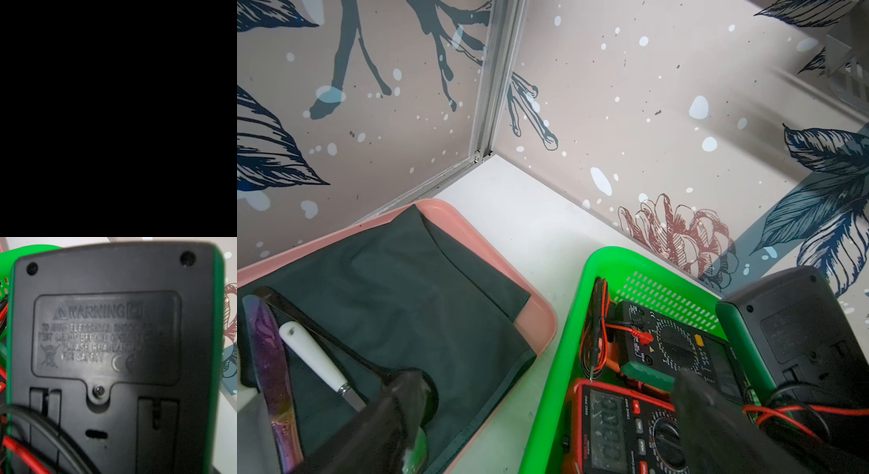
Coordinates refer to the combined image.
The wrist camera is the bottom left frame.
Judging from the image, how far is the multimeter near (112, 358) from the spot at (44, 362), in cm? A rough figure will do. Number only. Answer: 3
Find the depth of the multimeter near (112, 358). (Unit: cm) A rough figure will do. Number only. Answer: 6
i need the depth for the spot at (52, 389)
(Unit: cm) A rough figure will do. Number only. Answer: 7
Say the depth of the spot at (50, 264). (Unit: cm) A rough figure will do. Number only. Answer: 7
